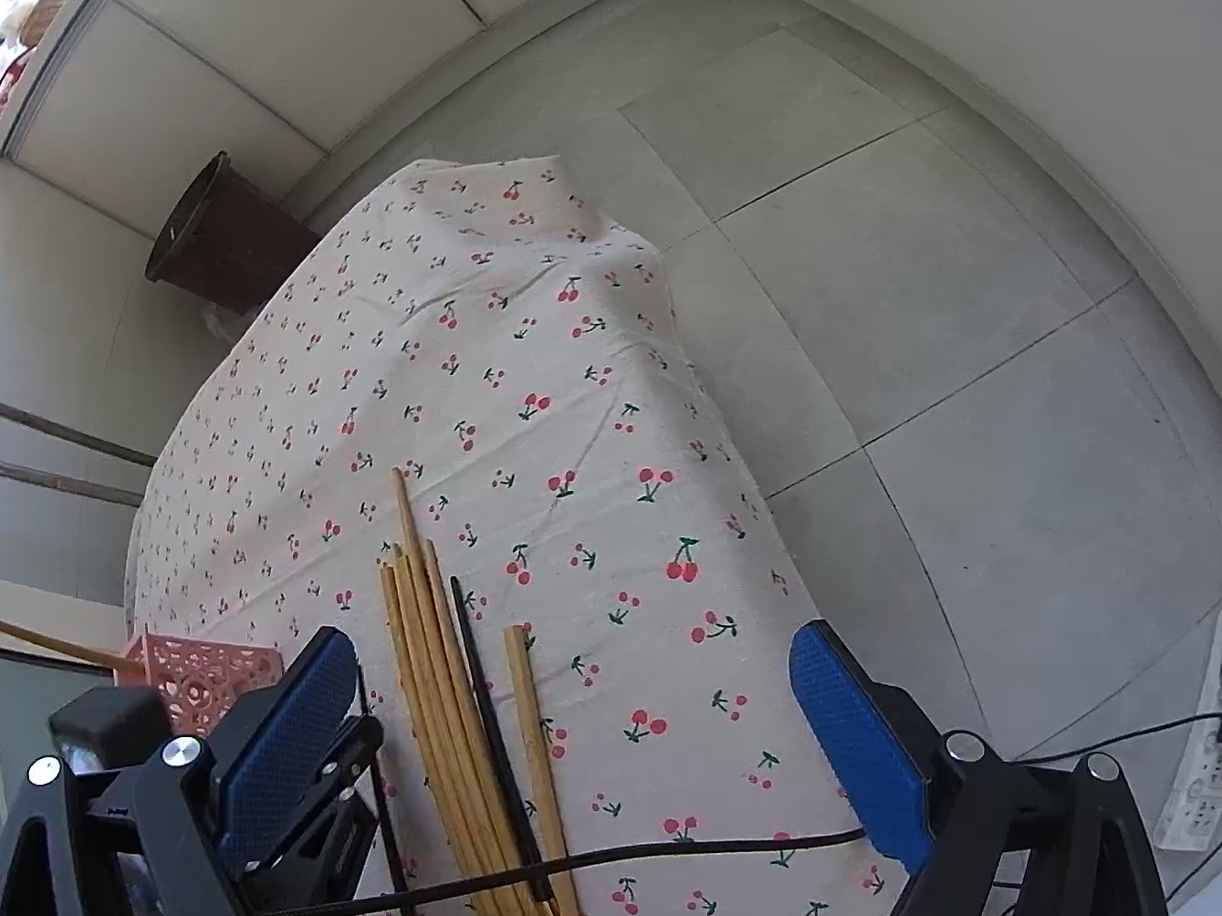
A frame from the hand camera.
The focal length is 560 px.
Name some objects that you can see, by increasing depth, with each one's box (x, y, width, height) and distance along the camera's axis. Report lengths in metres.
- pink plastic basket: [114, 632, 170, 105]; 0.256 m
- brown trash bin: [145, 151, 174, 163]; 0.746 m

